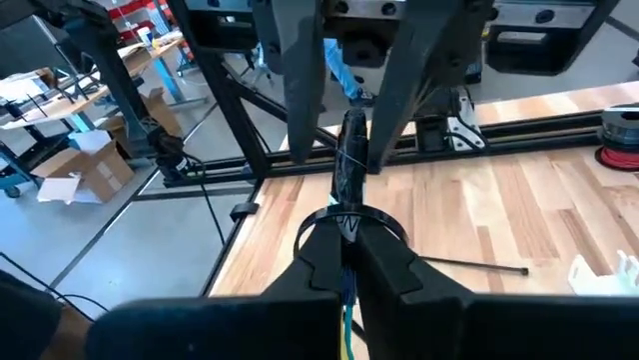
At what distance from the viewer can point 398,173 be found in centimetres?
60.0

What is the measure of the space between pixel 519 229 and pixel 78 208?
3118 mm

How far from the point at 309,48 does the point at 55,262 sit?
271.0cm

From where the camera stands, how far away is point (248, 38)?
0.167 meters

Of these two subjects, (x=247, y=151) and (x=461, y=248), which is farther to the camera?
(x=247, y=151)

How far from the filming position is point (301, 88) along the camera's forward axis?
0.114 metres

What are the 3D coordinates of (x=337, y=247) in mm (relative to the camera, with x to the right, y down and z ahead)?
(5, 17, 80)

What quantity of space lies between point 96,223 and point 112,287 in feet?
2.631

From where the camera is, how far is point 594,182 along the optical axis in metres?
0.460

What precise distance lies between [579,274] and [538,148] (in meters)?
0.243

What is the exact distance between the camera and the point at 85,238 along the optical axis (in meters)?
2.233

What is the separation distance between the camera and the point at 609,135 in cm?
46.5

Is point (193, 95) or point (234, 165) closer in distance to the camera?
point (234, 165)

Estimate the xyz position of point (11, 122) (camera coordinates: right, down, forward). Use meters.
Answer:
(-2.276, -0.406, 2.364)

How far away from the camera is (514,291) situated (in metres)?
0.377

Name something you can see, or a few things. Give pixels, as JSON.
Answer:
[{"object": "cables", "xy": [349, 165]}]

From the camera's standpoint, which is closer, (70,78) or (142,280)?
(142,280)

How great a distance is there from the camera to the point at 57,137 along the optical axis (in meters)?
3.053
